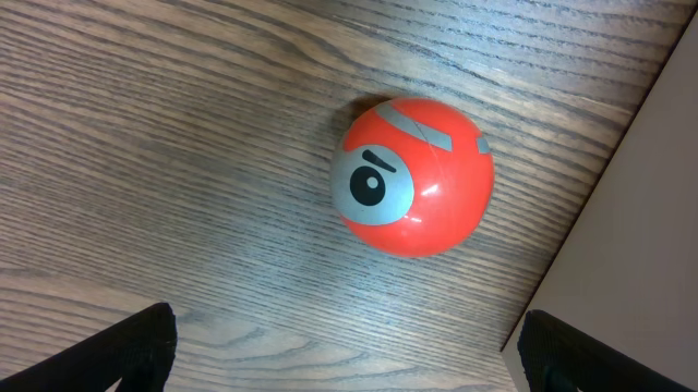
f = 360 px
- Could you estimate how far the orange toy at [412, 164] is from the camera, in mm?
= 106
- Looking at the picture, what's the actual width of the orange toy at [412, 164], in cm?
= 5.2
